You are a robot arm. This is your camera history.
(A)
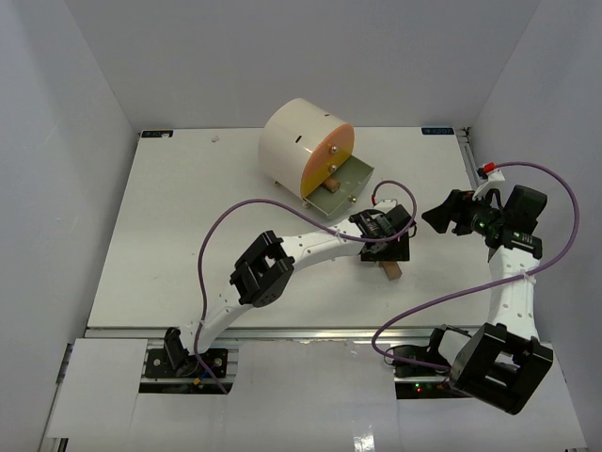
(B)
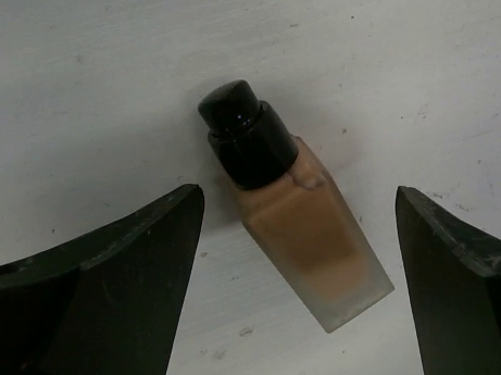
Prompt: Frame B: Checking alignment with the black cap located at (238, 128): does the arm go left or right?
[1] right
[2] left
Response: 2

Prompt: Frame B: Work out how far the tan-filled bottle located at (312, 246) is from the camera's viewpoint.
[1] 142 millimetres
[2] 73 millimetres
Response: 1

